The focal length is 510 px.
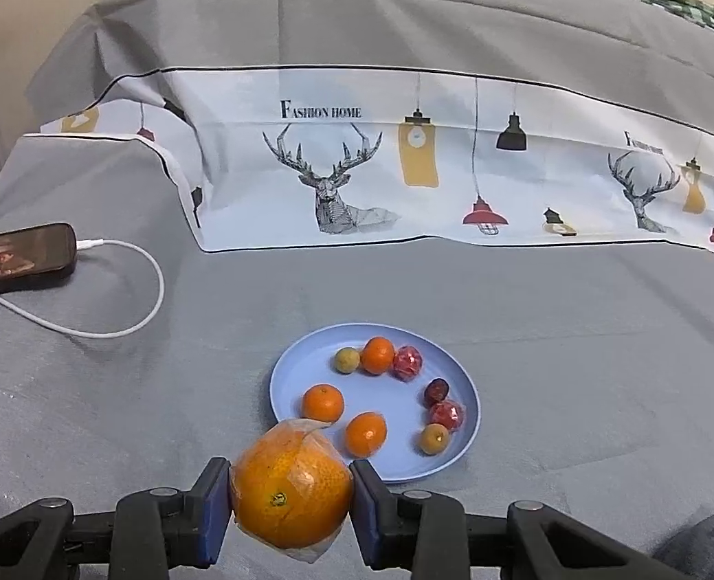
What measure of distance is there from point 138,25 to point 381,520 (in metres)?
0.78

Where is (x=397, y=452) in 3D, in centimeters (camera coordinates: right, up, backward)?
(3.8, -14.1, -43.2)

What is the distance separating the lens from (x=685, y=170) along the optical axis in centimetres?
86.1

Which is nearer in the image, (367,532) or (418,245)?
(367,532)

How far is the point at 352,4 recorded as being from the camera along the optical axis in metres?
0.70

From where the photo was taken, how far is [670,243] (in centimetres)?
84.4

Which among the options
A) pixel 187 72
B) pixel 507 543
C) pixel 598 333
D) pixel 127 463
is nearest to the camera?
pixel 507 543

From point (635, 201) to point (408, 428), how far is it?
0.72m

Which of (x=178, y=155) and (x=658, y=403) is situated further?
(x=178, y=155)

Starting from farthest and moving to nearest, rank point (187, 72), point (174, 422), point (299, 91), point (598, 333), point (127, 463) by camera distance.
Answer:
point (299, 91) → point (187, 72) → point (598, 333) → point (174, 422) → point (127, 463)

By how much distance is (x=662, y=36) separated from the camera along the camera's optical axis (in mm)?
768

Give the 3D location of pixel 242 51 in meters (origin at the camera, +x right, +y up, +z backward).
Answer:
(-0.161, 0.365, -0.700)

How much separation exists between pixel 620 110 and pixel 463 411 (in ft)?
2.24

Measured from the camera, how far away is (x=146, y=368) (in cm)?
40.6

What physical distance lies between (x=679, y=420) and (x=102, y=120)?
83.8cm

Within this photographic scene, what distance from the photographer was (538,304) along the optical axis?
64.8 cm

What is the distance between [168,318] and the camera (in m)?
0.49

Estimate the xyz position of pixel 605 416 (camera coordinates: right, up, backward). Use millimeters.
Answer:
(273, -128, -496)

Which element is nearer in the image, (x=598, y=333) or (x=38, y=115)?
(x=598, y=333)

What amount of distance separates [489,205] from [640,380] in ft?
1.25

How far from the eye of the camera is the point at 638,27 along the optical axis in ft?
2.49

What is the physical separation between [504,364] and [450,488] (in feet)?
0.61

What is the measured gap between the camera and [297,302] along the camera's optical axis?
1.956ft
